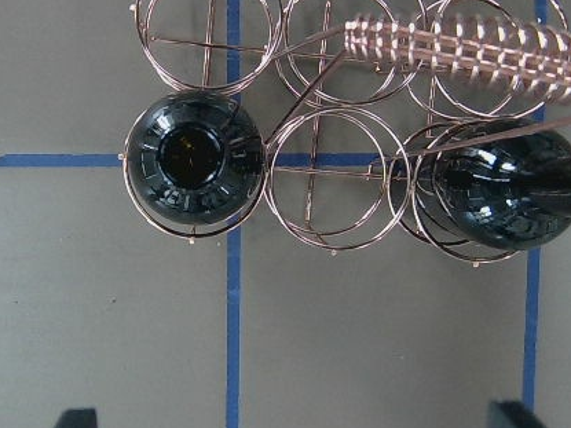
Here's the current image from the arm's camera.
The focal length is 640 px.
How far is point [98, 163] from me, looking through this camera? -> Depth: 473 mm.
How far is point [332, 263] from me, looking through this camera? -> Depth: 501 mm.
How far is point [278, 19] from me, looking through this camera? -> Depth: 437 mm.
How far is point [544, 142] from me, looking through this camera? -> Depth: 329 mm.
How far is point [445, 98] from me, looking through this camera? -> Depth: 495 mm.
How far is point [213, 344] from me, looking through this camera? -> Depth: 499 mm.
